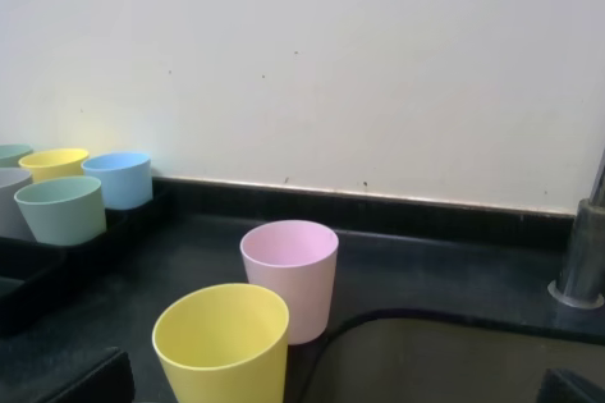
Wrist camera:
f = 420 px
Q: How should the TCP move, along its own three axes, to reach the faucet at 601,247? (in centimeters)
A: right by 22.5 / down by 10.3 / forward by 24.4
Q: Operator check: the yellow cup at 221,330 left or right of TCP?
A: left
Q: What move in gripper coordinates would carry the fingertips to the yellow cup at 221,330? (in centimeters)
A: left by 7.8 / down by 11.1 / forward by 14.3
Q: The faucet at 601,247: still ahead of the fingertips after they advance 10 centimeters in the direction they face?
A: Yep
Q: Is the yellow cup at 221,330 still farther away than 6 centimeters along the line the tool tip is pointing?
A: Yep
